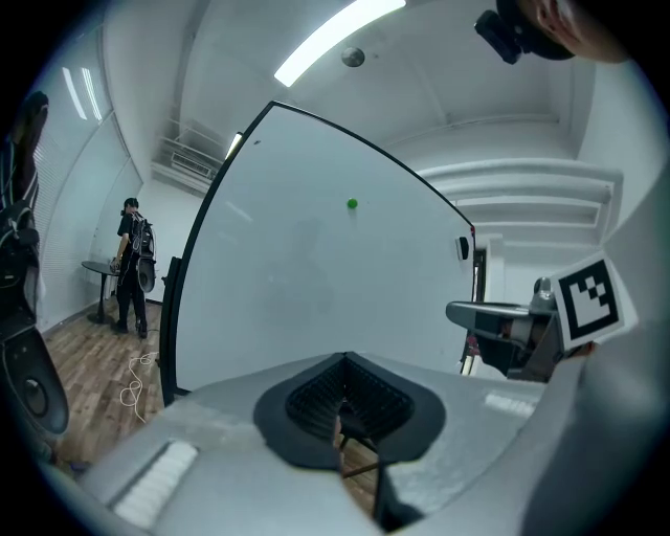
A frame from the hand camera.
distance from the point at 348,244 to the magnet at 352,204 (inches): 5
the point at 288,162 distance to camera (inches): 15
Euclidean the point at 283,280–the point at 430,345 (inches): 24
